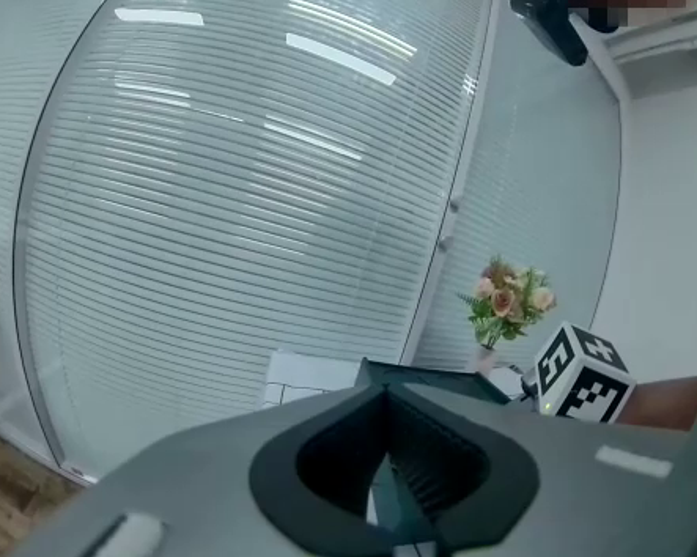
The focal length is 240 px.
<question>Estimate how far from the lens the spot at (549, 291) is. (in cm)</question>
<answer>31.0 centimeters</answer>
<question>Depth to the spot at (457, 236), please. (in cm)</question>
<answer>57.8 centimeters</answer>
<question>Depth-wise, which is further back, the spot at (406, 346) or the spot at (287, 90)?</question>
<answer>The spot at (406, 346)</answer>
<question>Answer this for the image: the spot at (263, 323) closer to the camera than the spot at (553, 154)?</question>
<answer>Yep</answer>
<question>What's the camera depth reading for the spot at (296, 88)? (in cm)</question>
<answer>43.6 centimeters</answer>
